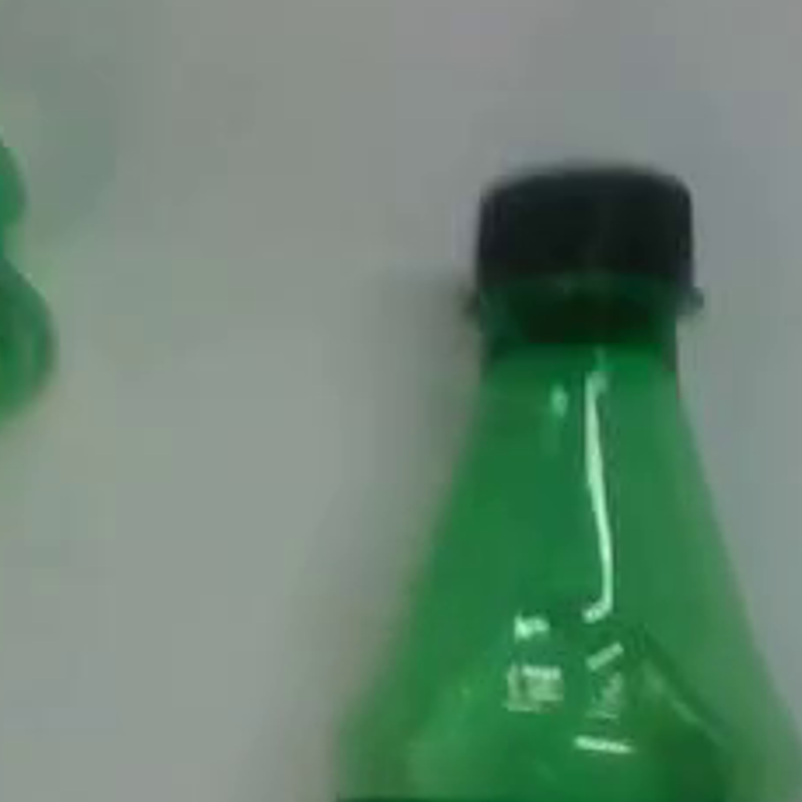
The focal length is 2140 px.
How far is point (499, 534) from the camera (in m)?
0.281
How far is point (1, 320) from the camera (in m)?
0.306
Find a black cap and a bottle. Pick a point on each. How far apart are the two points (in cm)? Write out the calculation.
Black cap: at (572, 222), depth: about 28.3 cm
Bottle: at (572, 772), depth: about 25.9 cm
Gap in the image plane: about 7.1 cm
Depth gap = 28.3 - 25.9 = 2.4 cm
Straight-line distance = sqrt(gap in the image plane^2 + depth gap^2) = sqrt(7.1^2 + 2.4^2) = 7.5 cm
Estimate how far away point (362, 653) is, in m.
0.319
